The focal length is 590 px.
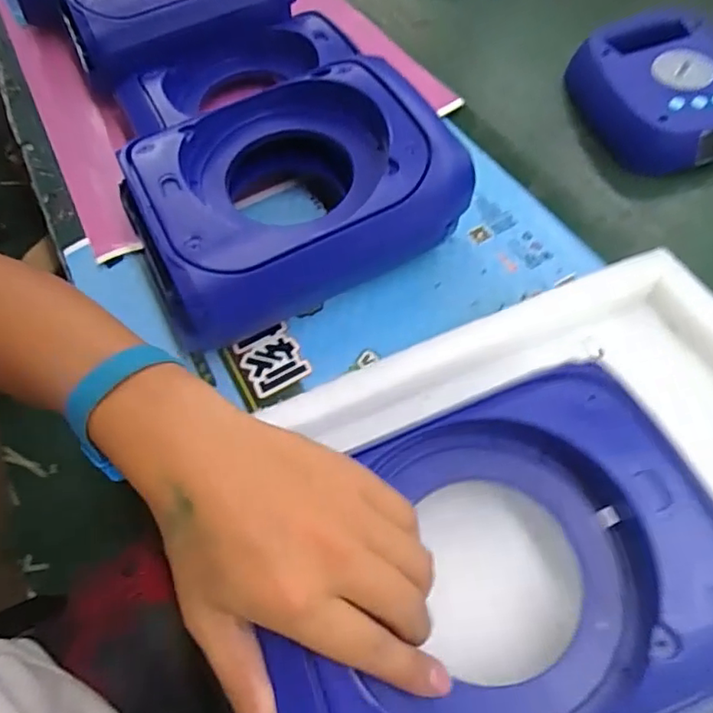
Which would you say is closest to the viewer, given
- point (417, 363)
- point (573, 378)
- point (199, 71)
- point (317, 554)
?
point (317, 554)

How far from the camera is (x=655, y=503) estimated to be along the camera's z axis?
0.279 meters

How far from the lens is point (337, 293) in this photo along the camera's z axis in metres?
0.451

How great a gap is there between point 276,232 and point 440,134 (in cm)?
14.4

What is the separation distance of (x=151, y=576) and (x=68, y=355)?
0.257m

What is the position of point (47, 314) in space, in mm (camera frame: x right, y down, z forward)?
(-175, -25, 324)

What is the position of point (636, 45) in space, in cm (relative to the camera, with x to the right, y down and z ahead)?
(26.5, -29.7, 54.8)

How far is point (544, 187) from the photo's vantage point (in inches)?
19.94

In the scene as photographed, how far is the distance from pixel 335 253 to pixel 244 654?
9.35 inches

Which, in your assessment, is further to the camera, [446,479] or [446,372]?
[446,372]

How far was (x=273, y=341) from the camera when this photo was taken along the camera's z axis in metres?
0.443

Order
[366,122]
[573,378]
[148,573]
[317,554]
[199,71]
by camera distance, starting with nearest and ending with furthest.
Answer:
1. [317,554]
2. [573,378]
3. [366,122]
4. [148,573]
5. [199,71]

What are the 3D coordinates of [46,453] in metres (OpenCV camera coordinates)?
(-0.663, 0.203, 1.244)

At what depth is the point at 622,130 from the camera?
0.504 m

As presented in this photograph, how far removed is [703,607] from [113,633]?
0.406 meters

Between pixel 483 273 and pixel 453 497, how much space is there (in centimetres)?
19.3

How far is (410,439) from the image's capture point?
32.6cm

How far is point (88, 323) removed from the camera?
1.079 ft

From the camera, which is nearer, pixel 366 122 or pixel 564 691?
pixel 564 691

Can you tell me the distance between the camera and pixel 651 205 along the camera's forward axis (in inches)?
20.01

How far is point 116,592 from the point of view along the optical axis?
0.493 m

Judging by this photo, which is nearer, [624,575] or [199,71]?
[624,575]

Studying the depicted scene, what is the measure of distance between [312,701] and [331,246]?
25.2 cm
